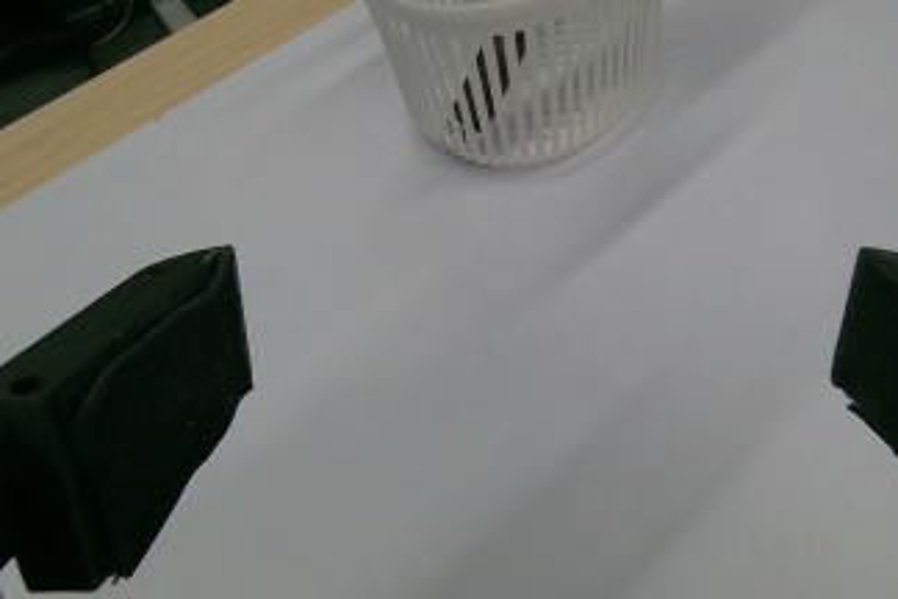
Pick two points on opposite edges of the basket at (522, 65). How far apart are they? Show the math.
True size ≈ 11.6 cm
Edge pixels: (386, 49), (658, 49)
Size in pixels = 658 − 386 = 272 px
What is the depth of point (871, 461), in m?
0.193
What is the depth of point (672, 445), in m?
0.202
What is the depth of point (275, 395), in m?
0.226
